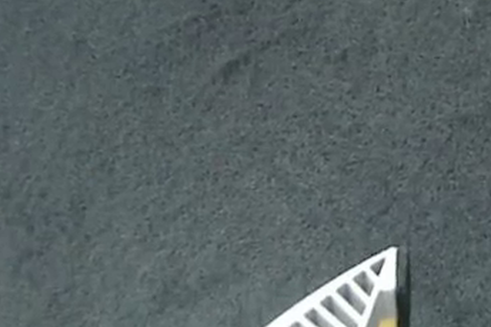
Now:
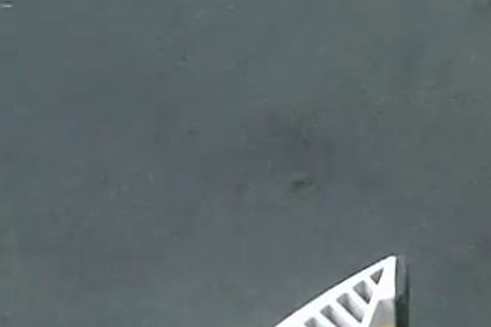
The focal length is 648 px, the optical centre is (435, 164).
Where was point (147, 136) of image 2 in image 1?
[51, 65]
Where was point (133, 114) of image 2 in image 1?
[30, 45]
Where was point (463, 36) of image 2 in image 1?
out of view
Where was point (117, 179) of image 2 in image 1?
[33, 126]
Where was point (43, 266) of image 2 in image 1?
out of view
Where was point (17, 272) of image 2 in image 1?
out of view
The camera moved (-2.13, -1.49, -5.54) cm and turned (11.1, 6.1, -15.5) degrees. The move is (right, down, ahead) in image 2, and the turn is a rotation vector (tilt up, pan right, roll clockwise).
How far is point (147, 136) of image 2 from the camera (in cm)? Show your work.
Match in image 1: (51, 65)
Lens distortion: small
Corrected for the turn = (51, 65) rotated by (-11.1, -6.1, 15.5) degrees = (-10, 75)
Parallax in x = -10 - 147 = -157 px
Pixels from centre = -10 - 435 = -445 px
Depth = (focal length * move right - pixels from centre * move ahead) / parallax = (648 * (-2.13) - (-445) * (-5.54)) / (-157) = (-1380.24 - 2465.3) / (-157) = -3845.54 / (-157) = 24.5 cm
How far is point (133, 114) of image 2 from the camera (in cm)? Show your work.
Match in image 1: (30, 45)
Lens distortion: small
Corrected for the turn = (30, 45) rotated by (-11.1, -6.1, 15.5) degrees = (-23, 50)
Parallax in x = -23 - 133 = -156 px
Pixels from centre = -23 - 435 = -458 px
Depth = (focal length * move right - pixels from centre * move ahead) / parallax = (648 * (-2.13) - (-458) * (-5.54)) / (-156) = (-1380.24 - 2537.32) / (-156) = -3917.56 / (-156) = 25.1 cm
